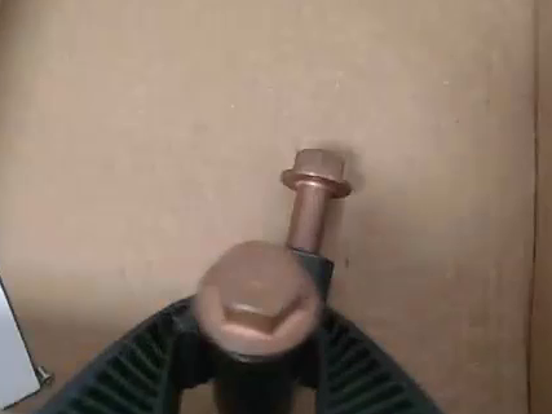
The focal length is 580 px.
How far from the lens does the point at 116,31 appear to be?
0.20m

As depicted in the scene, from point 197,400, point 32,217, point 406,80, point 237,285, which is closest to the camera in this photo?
point 237,285

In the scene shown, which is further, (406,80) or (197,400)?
(406,80)

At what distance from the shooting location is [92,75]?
191 millimetres

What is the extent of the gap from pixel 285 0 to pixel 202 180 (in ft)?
0.23

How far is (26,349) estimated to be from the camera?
6.45 inches

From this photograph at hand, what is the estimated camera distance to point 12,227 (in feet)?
0.57

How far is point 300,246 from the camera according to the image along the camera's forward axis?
0.543 ft

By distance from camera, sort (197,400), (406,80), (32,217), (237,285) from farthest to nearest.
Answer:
1. (406,80)
2. (32,217)
3. (197,400)
4. (237,285)

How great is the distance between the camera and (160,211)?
17.9cm

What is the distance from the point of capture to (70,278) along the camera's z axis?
0.17 meters

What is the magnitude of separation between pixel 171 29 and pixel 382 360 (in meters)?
0.14

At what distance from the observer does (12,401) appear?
16.0 cm

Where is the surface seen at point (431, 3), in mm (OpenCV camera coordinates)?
(55, -72, 207)

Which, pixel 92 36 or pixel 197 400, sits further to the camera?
pixel 92 36

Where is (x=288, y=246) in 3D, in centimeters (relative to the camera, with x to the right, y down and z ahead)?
(0.4, 1.1, 16.8)

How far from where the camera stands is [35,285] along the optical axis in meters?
0.17

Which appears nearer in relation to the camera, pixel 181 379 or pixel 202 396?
pixel 181 379

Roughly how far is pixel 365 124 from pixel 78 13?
4.04 inches

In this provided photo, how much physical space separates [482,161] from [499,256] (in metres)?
0.03

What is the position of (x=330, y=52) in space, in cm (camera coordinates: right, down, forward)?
(1.8, -5.2, 19.9)

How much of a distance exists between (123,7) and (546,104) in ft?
0.47

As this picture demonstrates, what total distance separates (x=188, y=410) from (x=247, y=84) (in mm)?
103
